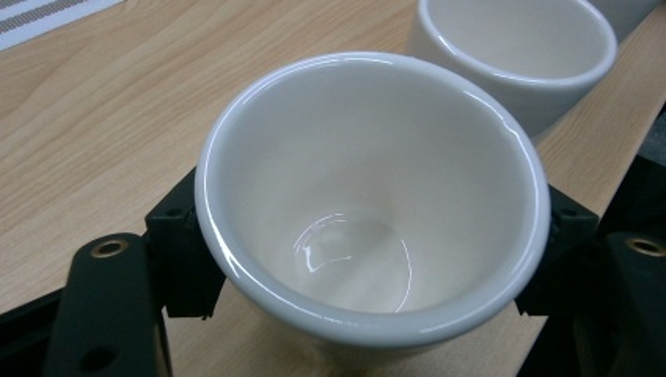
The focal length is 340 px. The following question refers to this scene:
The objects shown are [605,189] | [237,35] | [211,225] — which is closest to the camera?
[211,225]

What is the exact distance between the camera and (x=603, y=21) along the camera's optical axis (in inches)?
4.38

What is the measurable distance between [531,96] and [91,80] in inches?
7.97

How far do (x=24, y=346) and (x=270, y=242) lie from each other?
6.0 cm

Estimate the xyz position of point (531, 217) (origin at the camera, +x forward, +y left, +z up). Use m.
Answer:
(0.073, -0.043, -0.006)

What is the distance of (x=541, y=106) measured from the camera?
0.10 m

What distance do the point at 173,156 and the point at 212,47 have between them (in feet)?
0.26

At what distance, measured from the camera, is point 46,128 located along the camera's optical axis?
0.16 meters

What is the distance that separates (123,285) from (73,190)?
0.11 meters

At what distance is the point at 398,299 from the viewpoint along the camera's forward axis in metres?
0.11

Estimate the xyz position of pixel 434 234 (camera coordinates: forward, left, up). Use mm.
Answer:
(107, -32, -15)

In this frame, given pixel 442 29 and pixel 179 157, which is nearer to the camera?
pixel 442 29

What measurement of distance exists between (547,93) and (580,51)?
3.4 centimetres

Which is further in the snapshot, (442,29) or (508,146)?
(442,29)

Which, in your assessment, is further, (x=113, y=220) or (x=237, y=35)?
(x=237, y=35)

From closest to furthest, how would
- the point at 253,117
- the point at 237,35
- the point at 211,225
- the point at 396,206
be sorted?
the point at 211,225
the point at 253,117
the point at 396,206
the point at 237,35

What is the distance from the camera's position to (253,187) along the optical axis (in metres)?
0.10

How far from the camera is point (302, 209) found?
0.12 metres

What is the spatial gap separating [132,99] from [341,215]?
0.13 metres

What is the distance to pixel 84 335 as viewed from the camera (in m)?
0.05

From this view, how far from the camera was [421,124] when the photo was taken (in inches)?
3.86

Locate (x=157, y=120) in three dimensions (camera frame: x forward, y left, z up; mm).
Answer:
(166, 85, 33)

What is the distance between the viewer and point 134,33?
198 millimetres
